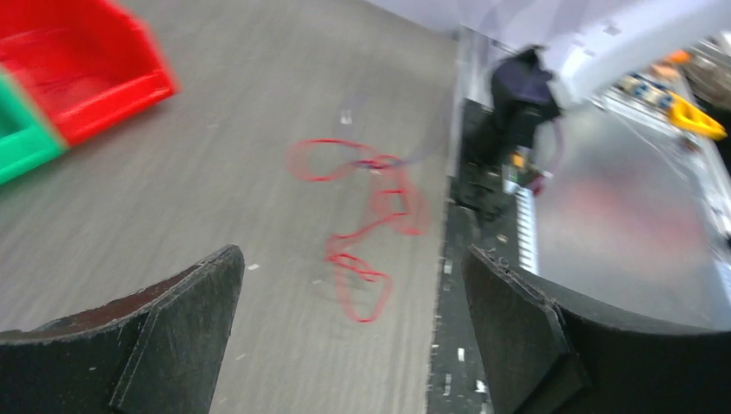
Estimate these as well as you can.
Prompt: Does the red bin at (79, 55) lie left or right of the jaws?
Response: left

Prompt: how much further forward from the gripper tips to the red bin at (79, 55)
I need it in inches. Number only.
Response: 12

